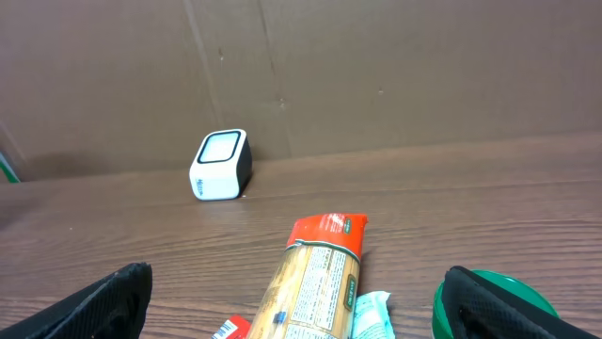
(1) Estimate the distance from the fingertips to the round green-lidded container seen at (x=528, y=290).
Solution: 16.9 centimetres
